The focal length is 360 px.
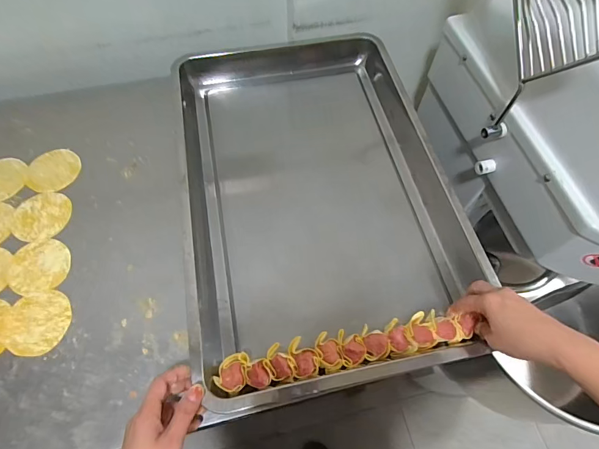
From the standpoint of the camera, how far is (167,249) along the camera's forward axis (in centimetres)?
52.6

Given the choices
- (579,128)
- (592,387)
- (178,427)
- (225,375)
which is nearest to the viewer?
(592,387)

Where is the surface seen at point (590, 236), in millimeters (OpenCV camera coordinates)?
(382, 16, 471)

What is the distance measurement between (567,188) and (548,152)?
5.7cm

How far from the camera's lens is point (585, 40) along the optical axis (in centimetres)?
40.7

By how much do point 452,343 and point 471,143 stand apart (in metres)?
0.39

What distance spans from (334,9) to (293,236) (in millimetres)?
447

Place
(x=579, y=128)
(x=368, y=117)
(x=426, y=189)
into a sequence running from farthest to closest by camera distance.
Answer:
(x=368, y=117)
(x=426, y=189)
(x=579, y=128)

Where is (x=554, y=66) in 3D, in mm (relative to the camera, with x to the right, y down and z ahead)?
(319, -198, 450)

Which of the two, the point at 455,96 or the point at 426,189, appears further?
the point at 455,96

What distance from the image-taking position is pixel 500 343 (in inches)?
14.83

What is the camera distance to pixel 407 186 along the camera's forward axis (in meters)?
0.58

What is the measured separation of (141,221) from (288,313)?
26.4 centimetres

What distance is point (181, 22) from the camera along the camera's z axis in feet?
2.18

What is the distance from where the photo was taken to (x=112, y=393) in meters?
0.44

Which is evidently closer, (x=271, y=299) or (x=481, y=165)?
(x=271, y=299)

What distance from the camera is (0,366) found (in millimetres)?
444

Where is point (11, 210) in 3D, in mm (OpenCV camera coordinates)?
(-427, -21, 533)

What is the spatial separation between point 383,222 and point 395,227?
0.02 metres

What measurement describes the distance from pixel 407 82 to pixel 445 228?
0.43 metres

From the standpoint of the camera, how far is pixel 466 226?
49.3 centimetres

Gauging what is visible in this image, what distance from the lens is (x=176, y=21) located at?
663 millimetres

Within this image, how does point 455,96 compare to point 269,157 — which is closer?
point 269,157
